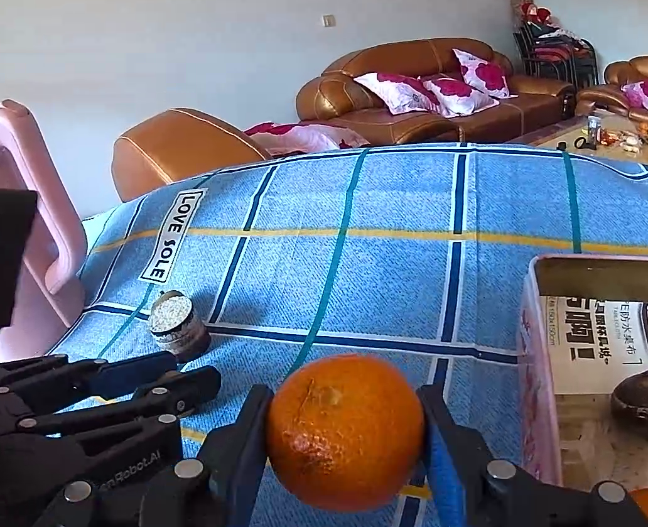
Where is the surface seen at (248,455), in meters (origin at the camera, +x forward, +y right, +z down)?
(0.086, -0.019, 0.047)

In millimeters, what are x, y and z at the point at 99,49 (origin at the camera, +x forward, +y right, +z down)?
(1592, -1216, -1180)

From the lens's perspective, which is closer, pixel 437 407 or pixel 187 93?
pixel 437 407

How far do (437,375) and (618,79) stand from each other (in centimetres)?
375.9

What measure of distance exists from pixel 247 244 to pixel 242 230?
1.6 centimetres

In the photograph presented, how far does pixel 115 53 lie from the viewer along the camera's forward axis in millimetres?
1654

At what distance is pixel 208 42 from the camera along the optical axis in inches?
75.83

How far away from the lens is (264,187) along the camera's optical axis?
1.026ft

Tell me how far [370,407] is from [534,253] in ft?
0.551

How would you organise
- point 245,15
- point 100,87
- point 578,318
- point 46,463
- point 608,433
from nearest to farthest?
point 46,463 < point 608,433 < point 578,318 < point 100,87 < point 245,15

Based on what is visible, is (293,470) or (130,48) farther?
(130,48)

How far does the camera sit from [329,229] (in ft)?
0.885

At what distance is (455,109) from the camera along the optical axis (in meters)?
2.080

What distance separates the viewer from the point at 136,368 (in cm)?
18.5

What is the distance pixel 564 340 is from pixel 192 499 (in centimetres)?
18.3

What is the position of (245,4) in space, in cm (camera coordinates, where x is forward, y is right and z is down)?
(194.5, -49.1, -159.3)

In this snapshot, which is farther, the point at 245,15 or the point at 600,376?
the point at 245,15

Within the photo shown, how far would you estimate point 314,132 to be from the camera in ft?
4.453

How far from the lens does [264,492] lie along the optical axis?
0.143m

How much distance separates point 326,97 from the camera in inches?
85.76

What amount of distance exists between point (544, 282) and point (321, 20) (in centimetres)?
265.6

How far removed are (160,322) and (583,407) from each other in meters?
0.239

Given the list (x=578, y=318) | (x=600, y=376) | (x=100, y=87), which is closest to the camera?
(x=600, y=376)
